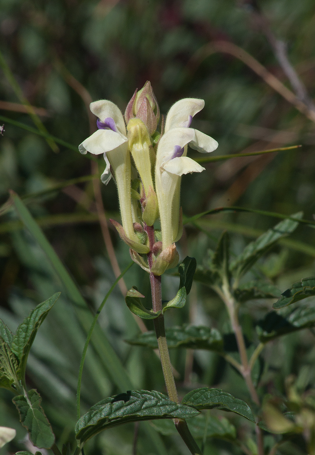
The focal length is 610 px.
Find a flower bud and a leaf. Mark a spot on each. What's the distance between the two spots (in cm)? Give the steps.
Flower bud: pixel (144, 108), depth ≈ 13.9 cm
Leaf: pixel (128, 412), depth ≈ 12.3 cm
Gap across the image ≈ 6.4 cm
Depth gap = 13.9 - 12.3 = 1.6 cm
Distance = sqrt(gap across the image^2 + depth gap^2) = sqrt(6.4^2 + 1.6^2) = 6.6 cm
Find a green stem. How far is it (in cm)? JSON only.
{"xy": [90, 336], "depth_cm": 15.3}
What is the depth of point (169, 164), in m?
0.13
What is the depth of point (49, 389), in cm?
22.9
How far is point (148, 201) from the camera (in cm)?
13.6
